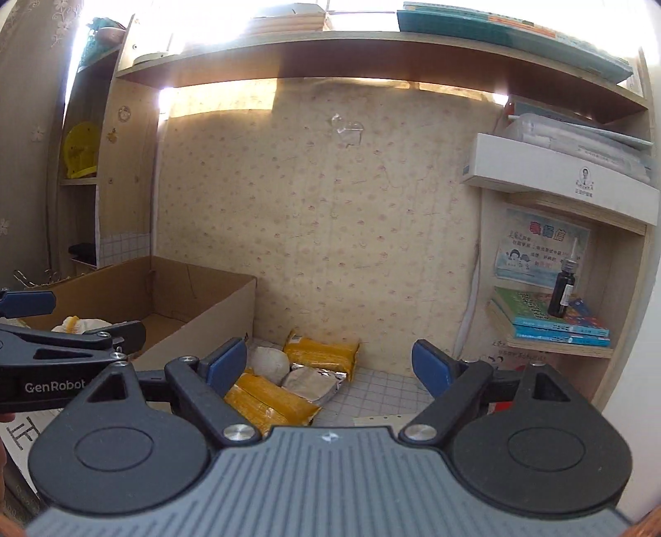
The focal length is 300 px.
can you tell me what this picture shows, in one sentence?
a robot gripper with blue-tipped jaws faces a desk with an open cardboard box, some yellow and silver packets, and wooden shelves holding books and a small dark bottle.
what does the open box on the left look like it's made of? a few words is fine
brown cardboard
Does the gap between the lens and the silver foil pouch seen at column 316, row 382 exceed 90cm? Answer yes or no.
No.
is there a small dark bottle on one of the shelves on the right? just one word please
yes
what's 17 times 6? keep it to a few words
it's 102
